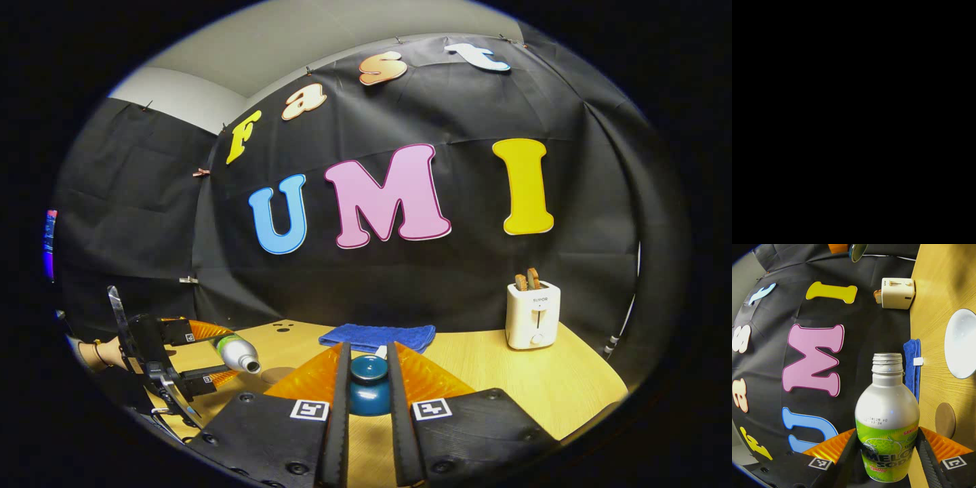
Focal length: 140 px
I want the one farther from the camera, the coaster at x=945, y=420 or pixel x=887, y=451.
a) the coaster at x=945, y=420
b) pixel x=887, y=451
-> a)
So how far away from us is pixel x=805, y=327 in this picture?
a) 33 centimetres
b) 64 centimetres
c) 123 centimetres
d) 238 centimetres
-> b)
What's the 3D distance the coaster at x=945, y=420 to the bottle at x=887, y=420?
a) 20 centimetres
b) 29 centimetres
-> a)
Need to know if the bottle at x=887, y=420 is further from the camera than pixel x=808, y=337.
a) No
b) Yes
-> a)
How far does pixel x=818, y=355 lie from the point of view of this shot?
a) 129 centimetres
b) 186 centimetres
c) 61 centimetres
d) 89 centimetres
-> c)
